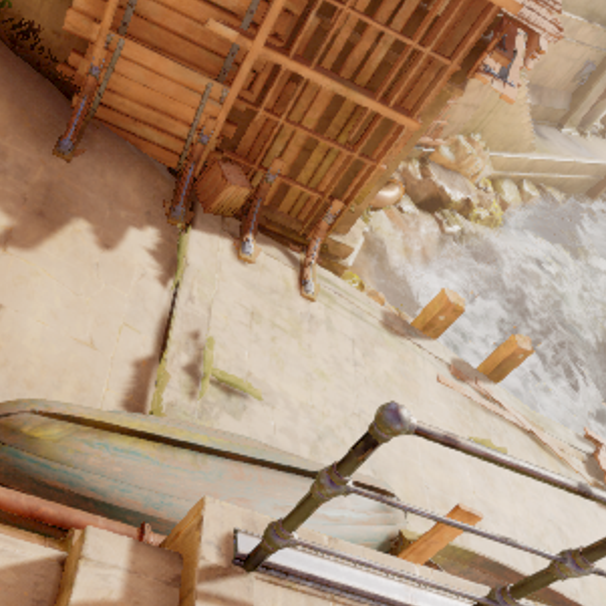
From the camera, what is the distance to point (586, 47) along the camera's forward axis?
2706 cm

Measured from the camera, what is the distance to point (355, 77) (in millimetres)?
10062

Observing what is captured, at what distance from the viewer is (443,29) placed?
936cm

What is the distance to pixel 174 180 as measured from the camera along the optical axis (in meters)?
10.2

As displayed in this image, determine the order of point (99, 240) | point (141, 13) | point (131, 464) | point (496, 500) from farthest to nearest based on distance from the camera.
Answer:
1. point (496, 500)
2. point (141, 13)
3. point (99, 240)
4. point (131, 464)

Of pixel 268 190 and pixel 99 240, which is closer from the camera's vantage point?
pixel 99 240

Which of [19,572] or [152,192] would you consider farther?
[152,192]

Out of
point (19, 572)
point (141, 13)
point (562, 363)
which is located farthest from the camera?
point (562, 363)

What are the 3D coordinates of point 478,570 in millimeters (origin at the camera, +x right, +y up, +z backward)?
(2189, -3497, -8705)

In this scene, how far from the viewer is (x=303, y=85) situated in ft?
31.9

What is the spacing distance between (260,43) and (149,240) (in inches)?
122

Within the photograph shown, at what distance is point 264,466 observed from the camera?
614 centimetres

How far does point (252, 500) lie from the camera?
578cm

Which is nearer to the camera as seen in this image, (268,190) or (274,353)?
(274,353)

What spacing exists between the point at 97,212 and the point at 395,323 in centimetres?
595

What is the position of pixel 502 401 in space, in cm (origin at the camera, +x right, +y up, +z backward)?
(367, -194, -1316)

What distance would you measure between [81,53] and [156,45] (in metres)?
1.14

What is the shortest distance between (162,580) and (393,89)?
891cm

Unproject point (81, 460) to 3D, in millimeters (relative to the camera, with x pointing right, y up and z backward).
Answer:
(-1831, -1297, -5000)

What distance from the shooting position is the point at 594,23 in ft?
86.7

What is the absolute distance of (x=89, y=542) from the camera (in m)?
2.37

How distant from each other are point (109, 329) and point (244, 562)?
543 centimetres

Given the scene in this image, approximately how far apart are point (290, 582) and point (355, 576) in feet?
0.98
